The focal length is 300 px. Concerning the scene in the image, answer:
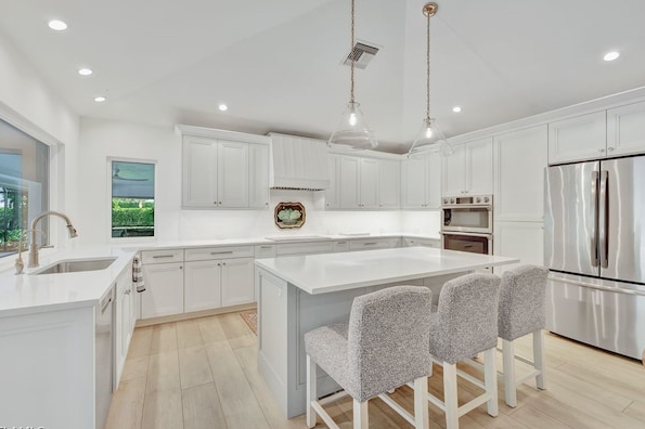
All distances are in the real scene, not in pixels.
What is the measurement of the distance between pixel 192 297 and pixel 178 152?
1967mm

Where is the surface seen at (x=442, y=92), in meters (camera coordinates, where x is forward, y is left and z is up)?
(3.42, -1.37, 1.40)

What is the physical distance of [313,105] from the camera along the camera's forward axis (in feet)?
11.9

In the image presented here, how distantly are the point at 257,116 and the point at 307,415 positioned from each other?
3.31 meters

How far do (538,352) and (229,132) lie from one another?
4.03m

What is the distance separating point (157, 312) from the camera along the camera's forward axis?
3423 mm

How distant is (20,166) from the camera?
2368 millimetres

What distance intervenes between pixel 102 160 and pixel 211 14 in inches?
106

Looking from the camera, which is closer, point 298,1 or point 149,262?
point 298,1

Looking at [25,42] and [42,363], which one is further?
[25,42]

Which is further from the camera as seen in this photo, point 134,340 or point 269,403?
point 134,340

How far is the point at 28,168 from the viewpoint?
8.22ft

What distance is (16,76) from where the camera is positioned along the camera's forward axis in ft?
6.76

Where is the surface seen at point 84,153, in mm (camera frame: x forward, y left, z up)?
(3588, 2936, 753)

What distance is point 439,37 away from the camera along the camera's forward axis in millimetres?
2585

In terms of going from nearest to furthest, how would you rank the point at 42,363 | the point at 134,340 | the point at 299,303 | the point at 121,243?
the point at 42,363, the point at 299,303, the point at 134,340, the point at 121,243

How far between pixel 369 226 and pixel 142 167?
3945 millimetres

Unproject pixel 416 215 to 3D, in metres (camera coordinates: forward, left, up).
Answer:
(5.89, -1.85, -0.01)

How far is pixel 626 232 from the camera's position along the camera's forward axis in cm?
273

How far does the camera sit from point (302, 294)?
1916 mm

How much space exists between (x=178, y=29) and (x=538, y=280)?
3.12 metres

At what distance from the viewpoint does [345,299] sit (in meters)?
2.08

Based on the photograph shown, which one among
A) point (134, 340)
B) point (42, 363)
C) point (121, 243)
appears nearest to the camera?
point (42, 363)
